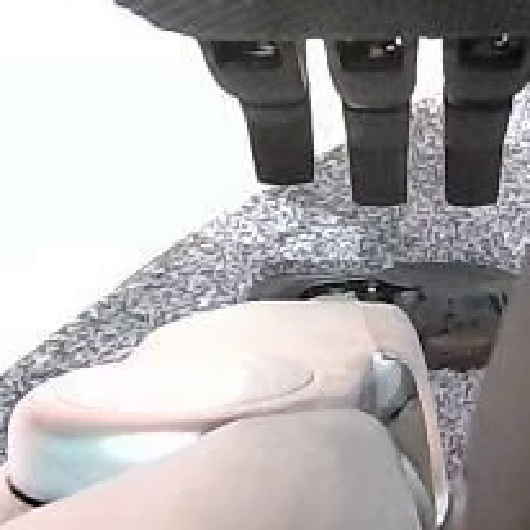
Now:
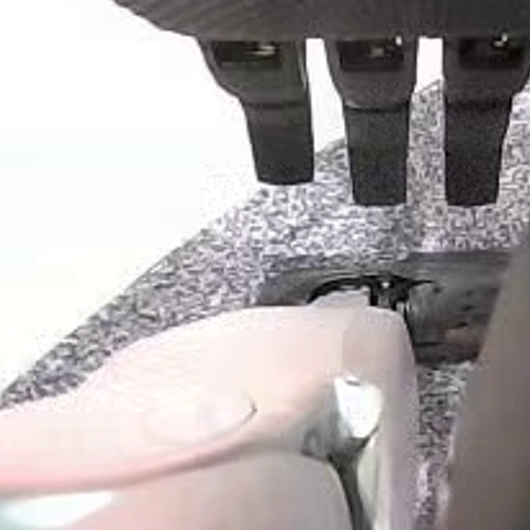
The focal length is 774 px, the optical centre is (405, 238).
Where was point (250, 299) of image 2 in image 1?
[240, 300]
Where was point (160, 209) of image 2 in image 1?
[154, 211]
